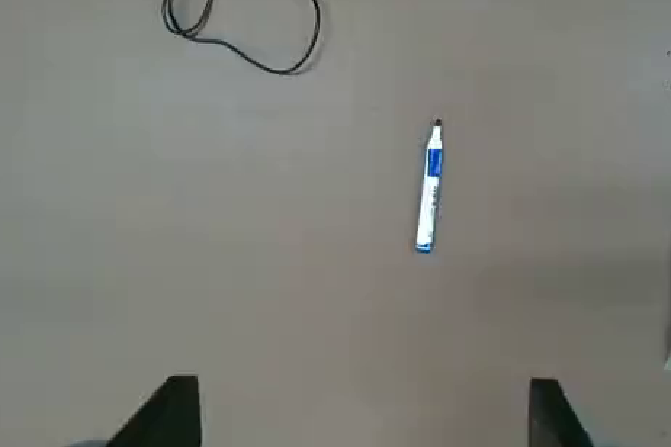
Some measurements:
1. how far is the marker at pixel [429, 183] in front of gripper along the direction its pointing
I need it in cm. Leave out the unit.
42.7
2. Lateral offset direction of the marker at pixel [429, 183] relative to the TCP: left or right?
right
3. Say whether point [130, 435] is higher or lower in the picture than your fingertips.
lower
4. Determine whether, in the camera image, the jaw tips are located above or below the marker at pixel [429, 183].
below
